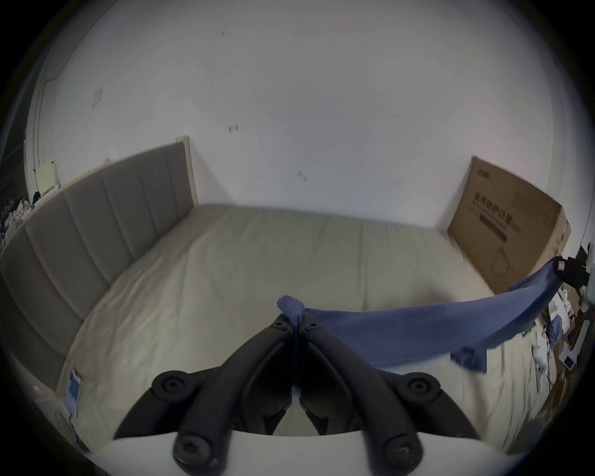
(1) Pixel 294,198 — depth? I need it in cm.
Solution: I'd estimate 84.5 centimetres.
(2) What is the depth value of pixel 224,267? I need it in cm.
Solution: Roughly 49.0 centimetres.
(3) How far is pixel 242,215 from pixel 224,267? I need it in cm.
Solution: It's about 35.0 centimetres.
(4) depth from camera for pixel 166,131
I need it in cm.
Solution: 66.2 centimetres from the camera.
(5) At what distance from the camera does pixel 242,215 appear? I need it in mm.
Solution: Somewhere near 780 millimetres.
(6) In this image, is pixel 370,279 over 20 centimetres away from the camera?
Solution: Yes
